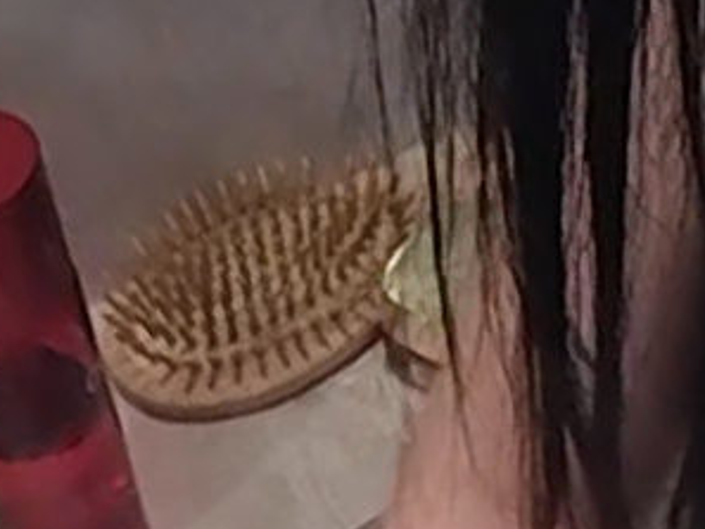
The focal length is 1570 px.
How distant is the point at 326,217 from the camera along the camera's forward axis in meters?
0.589

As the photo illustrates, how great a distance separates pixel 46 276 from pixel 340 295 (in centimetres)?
15.2

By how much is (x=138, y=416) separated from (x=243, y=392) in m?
0.042

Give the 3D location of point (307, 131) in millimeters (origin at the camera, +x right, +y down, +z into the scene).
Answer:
(-17, -52, 610)

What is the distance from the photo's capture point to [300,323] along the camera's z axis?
56.9 cm

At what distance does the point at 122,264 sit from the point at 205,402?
0.068 m

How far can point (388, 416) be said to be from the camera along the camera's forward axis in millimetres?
556

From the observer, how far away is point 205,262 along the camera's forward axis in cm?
57.0

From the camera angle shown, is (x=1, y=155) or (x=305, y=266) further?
(x=305, y=266)

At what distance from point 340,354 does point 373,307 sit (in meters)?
0.022

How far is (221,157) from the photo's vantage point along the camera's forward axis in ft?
1.953

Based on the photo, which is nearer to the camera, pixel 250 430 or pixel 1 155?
pixel 1 155

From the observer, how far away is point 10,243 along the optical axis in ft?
1.414

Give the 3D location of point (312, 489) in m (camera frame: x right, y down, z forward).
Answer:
(-0.014, 0.077, 0.540)

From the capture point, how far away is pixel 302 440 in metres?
0.556

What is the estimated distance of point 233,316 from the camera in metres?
0.568

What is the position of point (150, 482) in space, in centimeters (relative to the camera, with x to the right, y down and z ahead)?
(-7.0, 7.7, 55.4)

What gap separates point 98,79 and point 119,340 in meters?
0.093

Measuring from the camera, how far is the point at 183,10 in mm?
544

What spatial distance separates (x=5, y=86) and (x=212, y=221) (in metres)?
0.104
